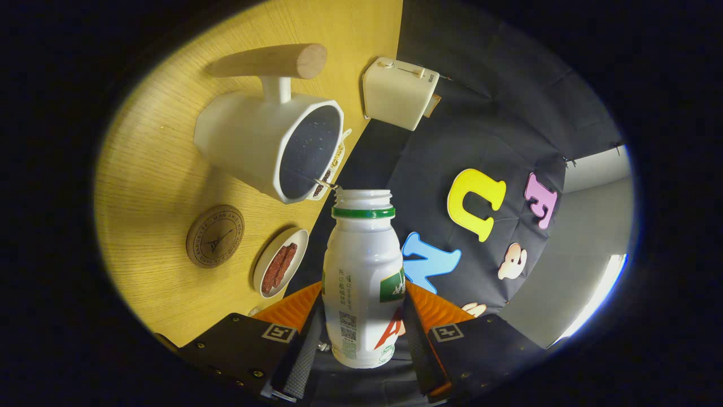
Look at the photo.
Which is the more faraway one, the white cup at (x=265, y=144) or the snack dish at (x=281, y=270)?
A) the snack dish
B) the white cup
A
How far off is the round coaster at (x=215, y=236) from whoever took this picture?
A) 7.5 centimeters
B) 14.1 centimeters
B
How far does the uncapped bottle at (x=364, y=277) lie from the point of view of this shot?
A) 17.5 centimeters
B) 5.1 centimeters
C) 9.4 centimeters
C
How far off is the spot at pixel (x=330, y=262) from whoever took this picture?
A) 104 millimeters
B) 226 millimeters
A
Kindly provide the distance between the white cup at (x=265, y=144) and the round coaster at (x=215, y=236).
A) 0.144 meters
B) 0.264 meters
A
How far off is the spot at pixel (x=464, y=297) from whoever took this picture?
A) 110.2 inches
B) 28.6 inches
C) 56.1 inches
B
